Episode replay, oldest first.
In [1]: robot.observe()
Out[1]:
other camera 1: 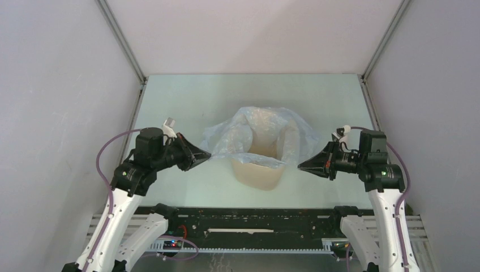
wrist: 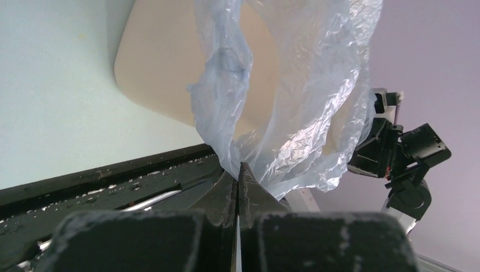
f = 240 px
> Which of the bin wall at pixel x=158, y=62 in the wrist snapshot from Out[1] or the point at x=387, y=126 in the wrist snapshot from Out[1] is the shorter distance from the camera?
Pretty sure it's the bin wall at pixel x=158, y=62 in the wrist snapshot from Out[1].
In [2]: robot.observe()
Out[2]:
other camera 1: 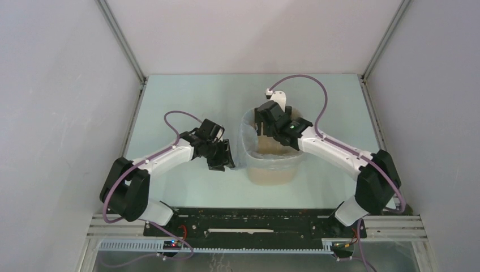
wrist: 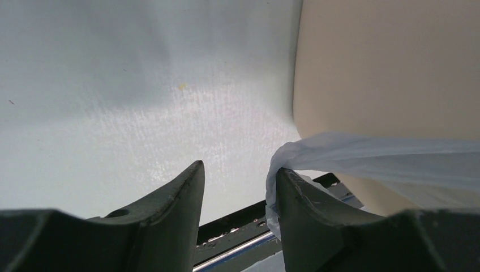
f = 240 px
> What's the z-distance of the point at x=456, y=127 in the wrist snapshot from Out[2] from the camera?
Maybe 9.6 cm.
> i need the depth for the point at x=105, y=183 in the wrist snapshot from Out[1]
It's about 34.6 cm away.
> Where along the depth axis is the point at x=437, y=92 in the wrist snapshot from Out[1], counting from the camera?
Estimated at 67.5 cm.
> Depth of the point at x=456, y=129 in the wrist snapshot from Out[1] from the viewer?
About 66.5 cm.
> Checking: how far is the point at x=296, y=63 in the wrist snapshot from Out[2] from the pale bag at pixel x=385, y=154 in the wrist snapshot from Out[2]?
Looks like 10.6 cm.
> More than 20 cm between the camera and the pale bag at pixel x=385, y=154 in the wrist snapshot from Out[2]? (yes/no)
No
